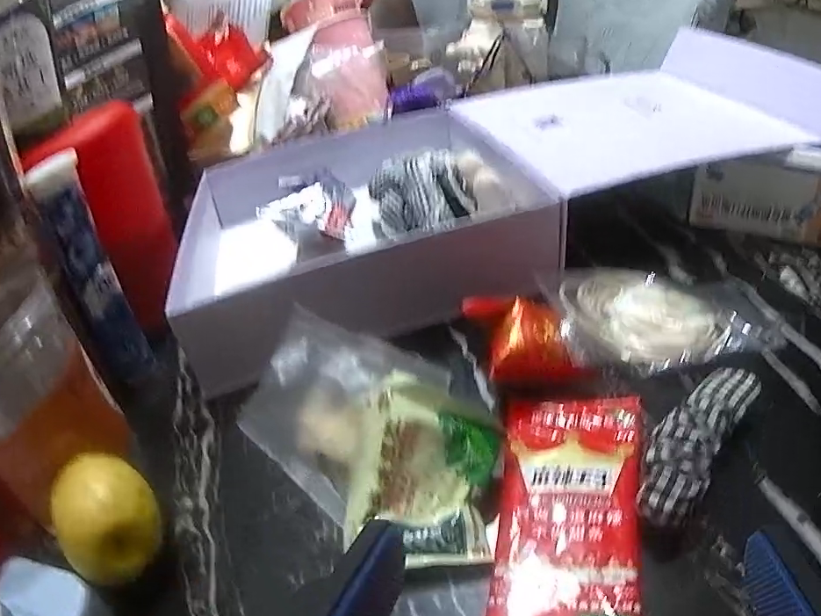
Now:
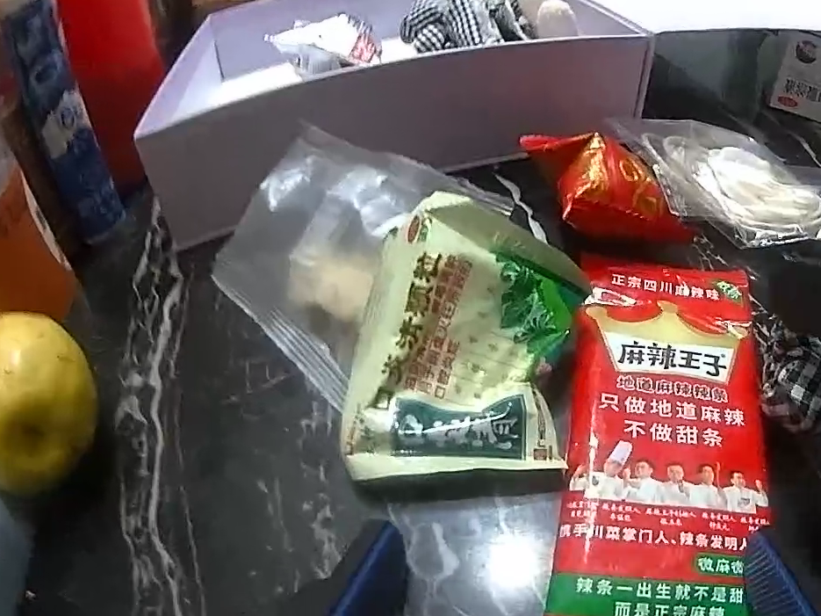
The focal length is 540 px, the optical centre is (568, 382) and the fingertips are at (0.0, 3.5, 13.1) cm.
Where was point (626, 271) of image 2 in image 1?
[541, 410]
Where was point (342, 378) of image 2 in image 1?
[342, 503]
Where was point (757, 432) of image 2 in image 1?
[632, 527]
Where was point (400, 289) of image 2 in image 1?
[375, 444]
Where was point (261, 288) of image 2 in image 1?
[279, 440]
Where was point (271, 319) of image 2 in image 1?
[289, 462]
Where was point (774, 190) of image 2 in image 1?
[666, 323]
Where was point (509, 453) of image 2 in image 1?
[455, 552]
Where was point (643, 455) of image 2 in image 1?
[544, 549]
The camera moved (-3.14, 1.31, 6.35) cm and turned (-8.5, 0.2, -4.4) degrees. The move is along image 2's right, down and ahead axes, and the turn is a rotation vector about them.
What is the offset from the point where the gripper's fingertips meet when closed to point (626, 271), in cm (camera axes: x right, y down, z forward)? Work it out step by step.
Match in image 1: (541, 410)
Lens distortion: small
Without the rotation = (541, 410) rotated by (8.5, -0.2, 4.4) degrees = (540, 328)
Disparity in x = 540 - 626 = -86 px
Pixels from centre = 540 - 568 = -28 px
Depth = (focal length * move right - pixels from centre * move ahead) / disparity = (540 * (-3.14) - (-28) * 6.35) / (-86) = (-1695.6 - (-177.8)) / (-86) = -1517.8 / (-86) = 17.6 cm
Right of the camera = (x - centre x) * depth / focal length = (626 - 568) * 17.6 / 540 = 1.9 cm
Down from the camera = (y - centre y) * depth / focal length = (271 - 382) * 17.6 / 540 = -3.6 cm
From the fingertips = (right, down, depth) - fingertips = (1.9, -3.6, 17.6) - (0.0, 3.5, 13.1) = (1.9, -7.1, 4.5) cm
Would the fingertips close on that exact spot? no
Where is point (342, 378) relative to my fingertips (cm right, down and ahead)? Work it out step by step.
Match in image 1: (342, 503)
Lens distortion: too large to triangulate
Depth by eye: about 15.2 cm
Right of the camera: about -6.8 cm
Down from the camera: about -0.1 cm
From the fingertips = (right, down, depth) - fingertips = (-6.8, -0.1, 15.2) - (0.0, 3.5, 13.1) = (-6.8, -3.6, 2.1) cm
Would the fingertips close on that exact spot? no
